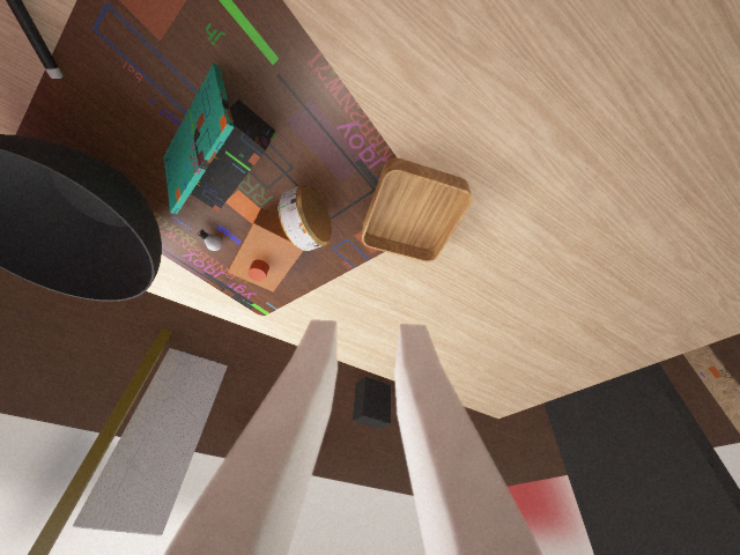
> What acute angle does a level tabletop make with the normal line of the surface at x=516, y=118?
~90°
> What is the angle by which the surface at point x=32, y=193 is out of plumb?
~43°
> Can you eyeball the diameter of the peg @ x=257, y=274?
~3 cm
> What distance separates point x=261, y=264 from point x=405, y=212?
~24 cm
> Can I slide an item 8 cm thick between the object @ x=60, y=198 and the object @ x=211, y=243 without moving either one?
no
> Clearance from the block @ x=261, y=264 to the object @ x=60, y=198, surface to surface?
~10 cm
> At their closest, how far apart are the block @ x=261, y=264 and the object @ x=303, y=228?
~2 cm
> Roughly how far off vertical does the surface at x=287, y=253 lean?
~90°
